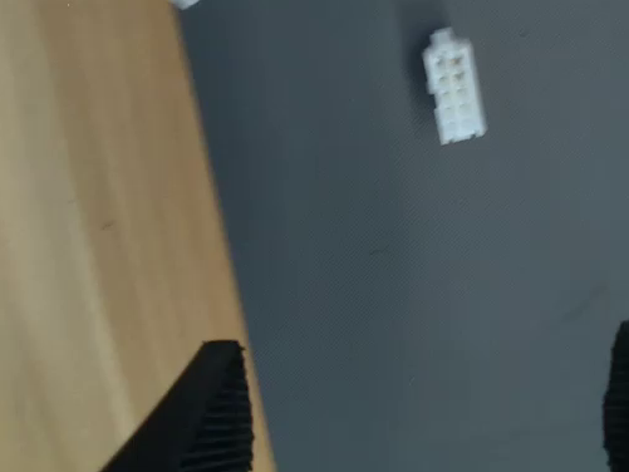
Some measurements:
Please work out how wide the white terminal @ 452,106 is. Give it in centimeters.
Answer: 1.4 cm or so.
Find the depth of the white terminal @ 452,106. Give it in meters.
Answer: It's roughly 0.207 m from the lens.
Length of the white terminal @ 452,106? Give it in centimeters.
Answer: Roughly 3.3 cm at its longest.
